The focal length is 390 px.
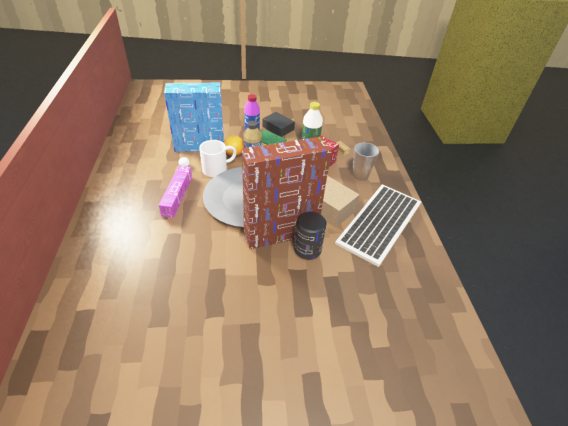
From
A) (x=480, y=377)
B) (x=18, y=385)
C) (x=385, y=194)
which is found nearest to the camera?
(x=18, y=385)

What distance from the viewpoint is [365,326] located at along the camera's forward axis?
885mm

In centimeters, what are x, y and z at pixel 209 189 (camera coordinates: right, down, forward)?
(-22.3, -6.9, 117.2)

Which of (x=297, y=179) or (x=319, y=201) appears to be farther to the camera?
(x=319, y=201)

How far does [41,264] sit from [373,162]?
93.8 centimetres

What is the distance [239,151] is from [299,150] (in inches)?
17.87

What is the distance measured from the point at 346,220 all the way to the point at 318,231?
0.210 metres

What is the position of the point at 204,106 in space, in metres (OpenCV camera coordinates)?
(-0.247, -0.331, 1.219)

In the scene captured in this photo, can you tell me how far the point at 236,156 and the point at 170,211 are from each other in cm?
33.8

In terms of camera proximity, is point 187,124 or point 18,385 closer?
point 18,385

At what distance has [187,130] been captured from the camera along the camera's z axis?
49.95 inches

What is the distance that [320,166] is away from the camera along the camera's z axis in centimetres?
90.8

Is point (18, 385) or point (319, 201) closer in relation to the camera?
point (18, 385)

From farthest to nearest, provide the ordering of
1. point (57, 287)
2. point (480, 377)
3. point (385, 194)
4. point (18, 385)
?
point (385, 194), point (57, 287), point (480, 377), point (18, 385)

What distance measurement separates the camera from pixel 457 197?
242.0cm

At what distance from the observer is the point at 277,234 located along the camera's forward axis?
3.362 feet

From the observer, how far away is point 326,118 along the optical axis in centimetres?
152.9

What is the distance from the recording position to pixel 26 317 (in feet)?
2.782

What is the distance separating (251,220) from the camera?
3.136 feet

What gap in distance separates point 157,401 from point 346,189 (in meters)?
0.706

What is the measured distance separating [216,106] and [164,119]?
0.335m

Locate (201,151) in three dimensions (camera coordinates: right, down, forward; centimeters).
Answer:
(-24.9, -18.6, 118.5)

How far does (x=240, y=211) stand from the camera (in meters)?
1.126
